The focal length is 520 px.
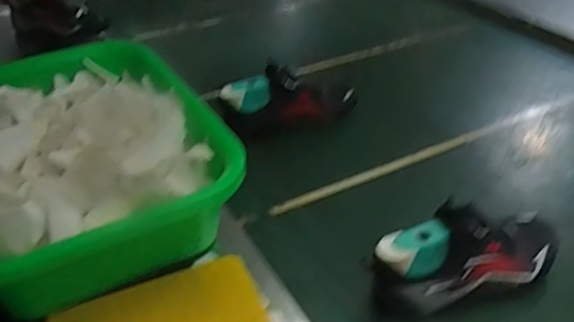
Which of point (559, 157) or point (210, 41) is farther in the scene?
point (210, 41)

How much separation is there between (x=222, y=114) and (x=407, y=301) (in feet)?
1.268

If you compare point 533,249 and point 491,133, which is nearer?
point 533,249

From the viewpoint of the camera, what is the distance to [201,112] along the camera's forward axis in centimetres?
61.7

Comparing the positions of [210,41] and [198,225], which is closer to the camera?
[198,225]

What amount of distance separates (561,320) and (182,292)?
0.379 metres

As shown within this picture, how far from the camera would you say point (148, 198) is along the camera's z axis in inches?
20.62

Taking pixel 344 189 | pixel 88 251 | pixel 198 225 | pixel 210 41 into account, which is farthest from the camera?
pixel 210 41

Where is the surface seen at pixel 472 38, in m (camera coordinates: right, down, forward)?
(0.371, -0.246, 1.070)

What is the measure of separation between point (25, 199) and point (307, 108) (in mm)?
449

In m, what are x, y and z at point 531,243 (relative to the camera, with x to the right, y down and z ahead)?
(0.265, 0.089, 0.586)

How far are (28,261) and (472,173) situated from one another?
1.867ft

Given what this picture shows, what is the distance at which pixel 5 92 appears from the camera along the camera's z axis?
604mm

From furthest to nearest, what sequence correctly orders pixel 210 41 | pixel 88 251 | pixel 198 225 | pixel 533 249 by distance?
pixel 210 41, pixel 533 249, pixel 198 225, pixel 88 251

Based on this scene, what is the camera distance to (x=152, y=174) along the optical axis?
0.530 meters

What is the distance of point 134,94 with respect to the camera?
0.646 m

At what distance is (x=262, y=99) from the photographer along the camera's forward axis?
79.3 cm

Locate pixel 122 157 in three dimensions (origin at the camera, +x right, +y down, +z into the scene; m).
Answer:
(-0.166, -0.004, 0.521)

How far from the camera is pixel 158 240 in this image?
49.8 cm

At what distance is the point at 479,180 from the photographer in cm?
72.9

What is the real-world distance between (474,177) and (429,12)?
1.962 feet

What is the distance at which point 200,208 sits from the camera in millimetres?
504

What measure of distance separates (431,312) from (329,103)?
0.389m
